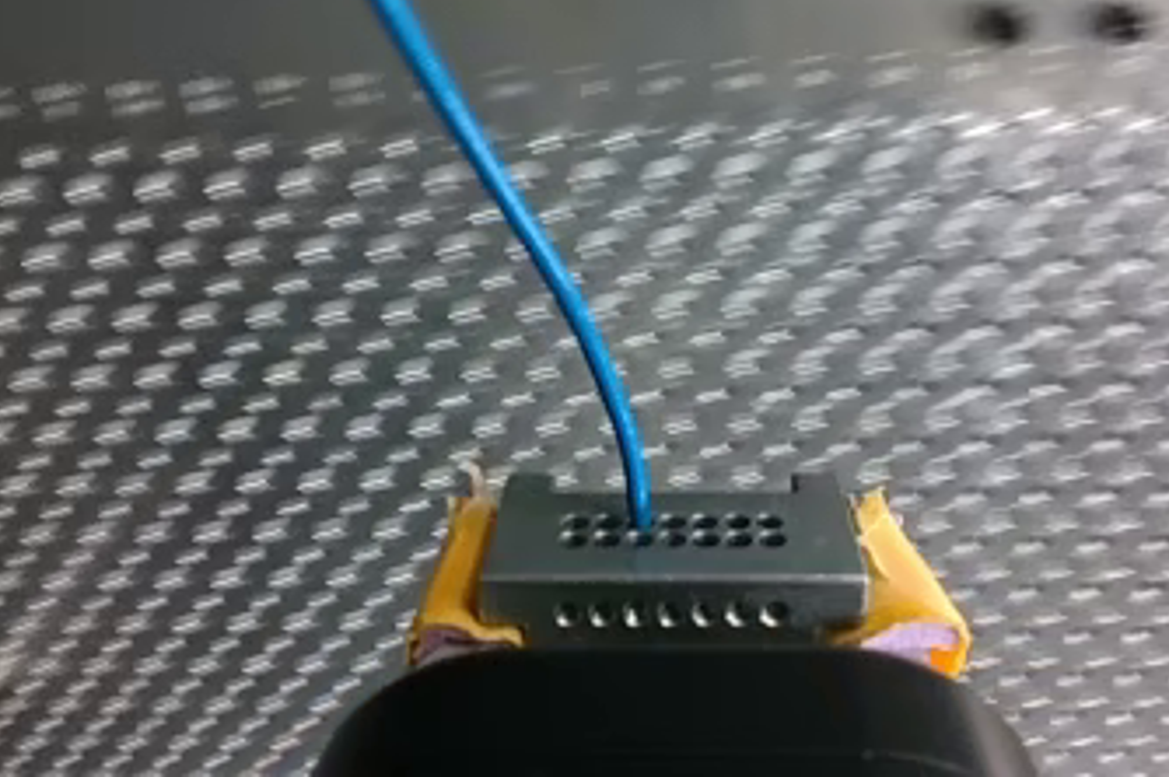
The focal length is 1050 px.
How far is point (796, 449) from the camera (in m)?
0.329
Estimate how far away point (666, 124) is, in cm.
27.9
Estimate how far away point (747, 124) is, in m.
0.278
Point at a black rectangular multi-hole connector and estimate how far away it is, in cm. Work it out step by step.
Location: (740, 572)
Edges: (488, 558), (862, 558)
Size in pixels = 862 − 488 = 374 px
Real size ≈ 4.4 cm
Distance from the camera = focal length × real size ÷ size in pixels = 1050 × 4.4 ÷ 374 = 12.4 cm
